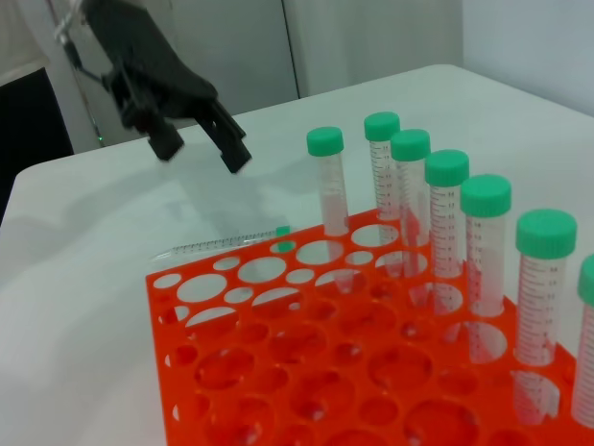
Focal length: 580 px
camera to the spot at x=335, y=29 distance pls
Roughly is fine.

~1567 mm

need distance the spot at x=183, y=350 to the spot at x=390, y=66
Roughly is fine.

~1111 mm

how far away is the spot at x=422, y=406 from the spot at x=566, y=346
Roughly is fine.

~130 mm

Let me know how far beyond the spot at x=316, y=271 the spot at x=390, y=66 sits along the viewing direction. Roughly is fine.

~948 mm

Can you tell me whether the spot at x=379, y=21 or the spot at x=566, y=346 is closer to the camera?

The spot at x=566, y=346

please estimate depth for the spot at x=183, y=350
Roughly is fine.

~323 mm

